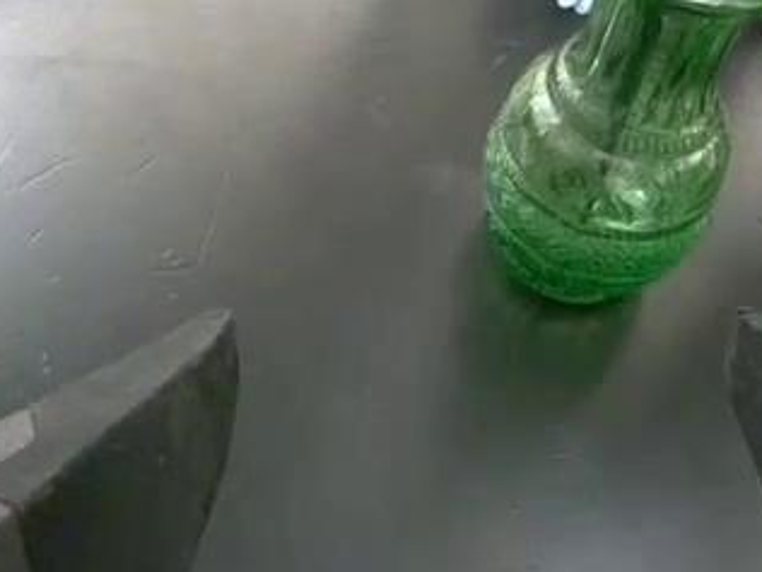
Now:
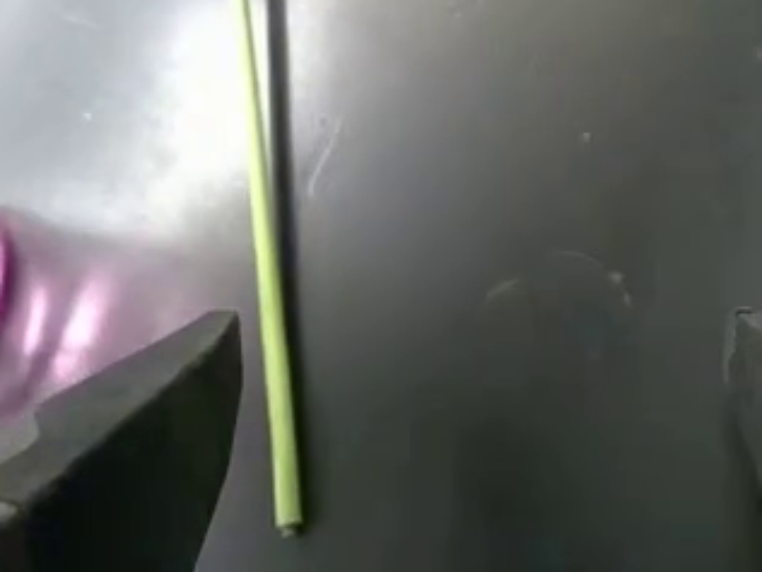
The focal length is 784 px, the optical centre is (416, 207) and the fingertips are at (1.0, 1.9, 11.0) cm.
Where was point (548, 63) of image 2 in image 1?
[50, 236]
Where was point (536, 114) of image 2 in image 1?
[33, 263]
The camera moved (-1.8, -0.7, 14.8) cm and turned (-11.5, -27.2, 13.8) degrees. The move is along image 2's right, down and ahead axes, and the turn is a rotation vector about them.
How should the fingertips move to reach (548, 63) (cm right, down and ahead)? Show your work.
Match in image 1: (50, 236)
Lens distortion: small
Without the rotation = (50, 236) rotated by (11.5, 27.2, -13.8) degrees = (440, 117)
Disparity in x = 440 - 548 = -108 px
Pixels from centre = 440 - 416 = 24 px
Depth = (focal length × move right - pixels from centre × move ahead) / disparity = (784 × (-1.8) - 24 × 14.8) / (-108) = (-1411.2 - 355.2) / (-108) = -1766.4 / (-108) = 16.4 cm
Right of the camera = (x - centre x) × depth / focal length = (548 - 416) × 16.4 / 784 = 2.8 cm
Down from the camera = (y - centre y) × depth / focal length = (63 - 207) × 16.4 / 784 = -3.0 cm
From the fingertips = (right, down, depth) - fingertips = (2.8, -3.0, 16.4) - (1.0, 1.9, 11.0) = (1.8, -4.9, 5.4) cm
Would the fingertips close on that exact spot? no
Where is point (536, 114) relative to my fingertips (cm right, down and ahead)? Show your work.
Match in image 1: (33, 263)
Lens distortion: small
Without the rotation = (33, 263) rotated by (11.5, 27.2, -13.8) degrees = (433, 144)
Disparity in x = 433 - 536 = -103 px
Pixels from centre = 433 - 416 = 17 px
Depth = (focal length × move right - pixels from centre × move ahead) / disparity = (784 × (-1.8) - 17 × 14.8) / (-103) = (-1411.2 - 251.6) / (-103) = -1662.8 / (-103) = 16.1 cm
Right of the camera = (x - centre x) × depth / focal length = (536 - 416) × 16.1 / 784 = 2.5 cm
Down from the camera = (y - centre y) × depth / focal length = (114 - 207) × 16.1 / 784 = -1.9 cm
From the fingertips = (right, down, depth) - fingertips = (2.5, -1.9, 16.1) - (1.0, 1.9, 11.0) = (1.5, -3.8, 5.1) cm
Would the fingertips close on that exact spot? no
